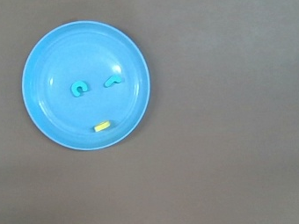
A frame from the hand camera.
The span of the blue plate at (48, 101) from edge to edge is 7.8 in.
